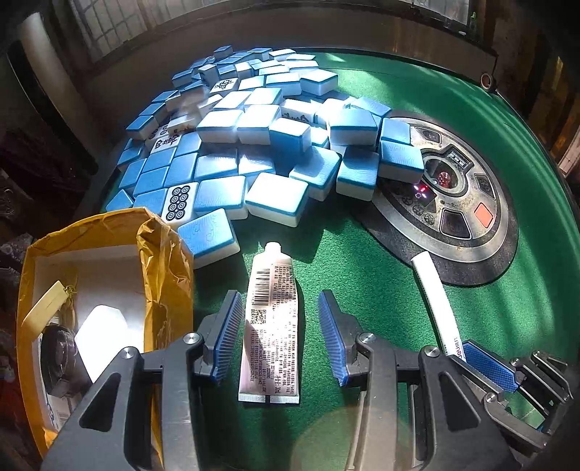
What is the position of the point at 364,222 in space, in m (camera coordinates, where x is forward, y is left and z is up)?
(0.164, -0.066, 0.012)

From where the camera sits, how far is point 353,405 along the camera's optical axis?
0.11 meters

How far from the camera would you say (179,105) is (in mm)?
226

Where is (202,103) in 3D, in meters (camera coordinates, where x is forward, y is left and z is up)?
(0.213, 0.089, 0.155)

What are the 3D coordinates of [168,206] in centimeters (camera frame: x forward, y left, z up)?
(17.2, 9.4, 2.7)

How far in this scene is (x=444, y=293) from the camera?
0.12m

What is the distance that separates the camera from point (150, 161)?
210 millimetres

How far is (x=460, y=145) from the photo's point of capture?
0.19m

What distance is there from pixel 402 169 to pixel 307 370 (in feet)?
0.56

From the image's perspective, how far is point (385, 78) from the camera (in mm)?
284

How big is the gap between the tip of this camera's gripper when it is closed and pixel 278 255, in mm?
25

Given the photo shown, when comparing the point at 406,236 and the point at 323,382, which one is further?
the point at 406,236

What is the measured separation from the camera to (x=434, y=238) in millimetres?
149

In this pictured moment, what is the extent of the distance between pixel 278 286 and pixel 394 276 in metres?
0.08

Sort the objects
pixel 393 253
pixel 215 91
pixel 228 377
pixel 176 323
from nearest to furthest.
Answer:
pixel 176 323 < pixel 228 377 < pixel 393 253 < pixel 215 91

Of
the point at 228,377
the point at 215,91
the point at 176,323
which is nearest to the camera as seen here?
the point at 176,323

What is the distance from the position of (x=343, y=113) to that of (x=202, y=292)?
0.616 ft

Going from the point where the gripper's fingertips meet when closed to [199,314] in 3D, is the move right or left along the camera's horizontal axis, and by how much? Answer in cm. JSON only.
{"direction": "left", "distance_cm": 5.7}

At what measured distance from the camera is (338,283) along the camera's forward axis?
146 millimetres

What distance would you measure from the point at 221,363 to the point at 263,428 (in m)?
0.08

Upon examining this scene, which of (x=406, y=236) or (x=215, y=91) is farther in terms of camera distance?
(x=215, y=91)

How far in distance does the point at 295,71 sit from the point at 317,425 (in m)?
0.36

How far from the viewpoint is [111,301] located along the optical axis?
133mm

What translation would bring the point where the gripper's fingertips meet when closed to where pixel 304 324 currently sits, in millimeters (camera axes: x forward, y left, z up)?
(6, -16, -21)

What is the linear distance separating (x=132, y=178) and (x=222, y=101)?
0.427 feet

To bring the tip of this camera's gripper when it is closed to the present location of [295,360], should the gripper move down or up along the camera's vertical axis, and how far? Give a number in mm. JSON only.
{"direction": "down", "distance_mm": 39}

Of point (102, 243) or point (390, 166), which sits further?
point (390, 166)
